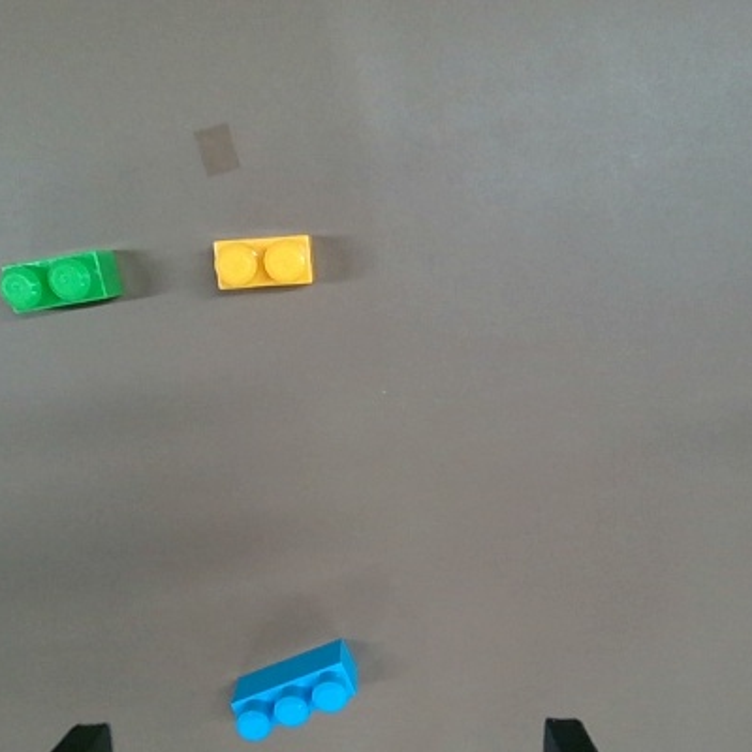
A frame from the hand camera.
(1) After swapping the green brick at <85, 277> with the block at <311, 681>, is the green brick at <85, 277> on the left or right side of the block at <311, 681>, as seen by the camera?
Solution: right
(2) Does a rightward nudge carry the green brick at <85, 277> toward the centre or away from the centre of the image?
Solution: toward the centre
